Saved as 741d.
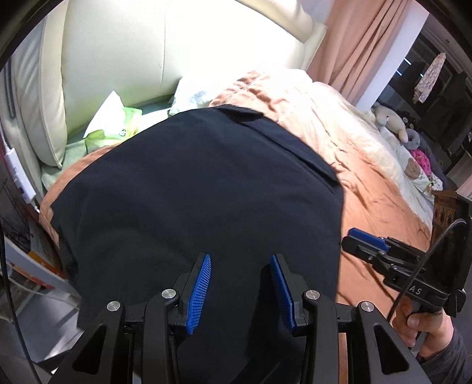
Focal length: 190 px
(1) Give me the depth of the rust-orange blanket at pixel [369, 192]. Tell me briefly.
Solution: 56.7 centimetres from the camera.
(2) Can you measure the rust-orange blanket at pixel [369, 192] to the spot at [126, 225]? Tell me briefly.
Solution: approx 72.2 centimetres
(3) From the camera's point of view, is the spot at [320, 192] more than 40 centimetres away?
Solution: No
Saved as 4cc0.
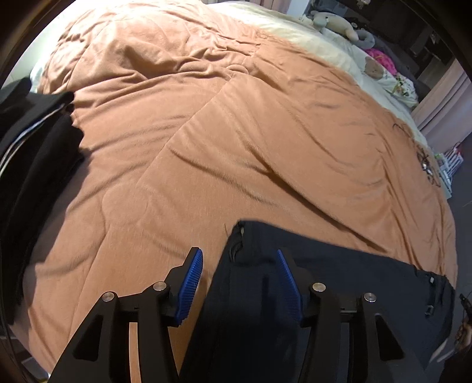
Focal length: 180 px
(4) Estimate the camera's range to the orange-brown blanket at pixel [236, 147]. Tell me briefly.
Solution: Close to 22.0 centimetres.
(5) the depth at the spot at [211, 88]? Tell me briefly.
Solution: That's 27.3 centimetres.
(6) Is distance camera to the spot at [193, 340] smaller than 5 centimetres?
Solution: No
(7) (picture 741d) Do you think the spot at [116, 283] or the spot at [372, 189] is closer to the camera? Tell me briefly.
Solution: Pretty sure it's the spot at [116, 283].
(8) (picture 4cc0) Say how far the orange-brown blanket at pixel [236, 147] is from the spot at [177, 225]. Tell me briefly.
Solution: About 12.0 centimetres, straight-line.
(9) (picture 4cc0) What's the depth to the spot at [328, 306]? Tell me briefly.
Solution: It's 5.9 centimetres away.
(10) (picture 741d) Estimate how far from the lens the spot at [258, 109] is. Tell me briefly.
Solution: I'd estimate 41.1 centimetres.
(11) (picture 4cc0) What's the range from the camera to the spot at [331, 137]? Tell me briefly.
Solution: Roughly 28.5 centimetres from the viewpoint.
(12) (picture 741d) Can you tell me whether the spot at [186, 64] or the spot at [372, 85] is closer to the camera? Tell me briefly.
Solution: That would be the spot at [186, 64].
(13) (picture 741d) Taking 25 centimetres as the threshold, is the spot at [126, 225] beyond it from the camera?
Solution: No
